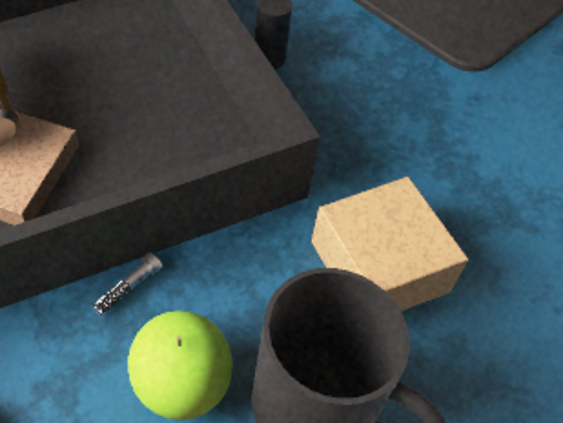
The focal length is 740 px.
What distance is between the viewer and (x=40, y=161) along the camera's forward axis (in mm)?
545

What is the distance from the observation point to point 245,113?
609 mm

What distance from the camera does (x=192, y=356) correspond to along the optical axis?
1.441ft

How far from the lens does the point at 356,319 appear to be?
457mm

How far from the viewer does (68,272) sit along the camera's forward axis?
50.7 centimetres

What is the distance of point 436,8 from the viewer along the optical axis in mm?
698

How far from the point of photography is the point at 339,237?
507mm

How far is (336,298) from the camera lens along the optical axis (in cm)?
44.6

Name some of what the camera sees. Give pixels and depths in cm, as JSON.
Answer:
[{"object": "box", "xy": [390, 243], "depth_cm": 50.9}, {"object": "bolt", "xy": [128, 283], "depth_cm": 51.1}, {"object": "cylinder", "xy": [274, 26], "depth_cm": 60.7}]
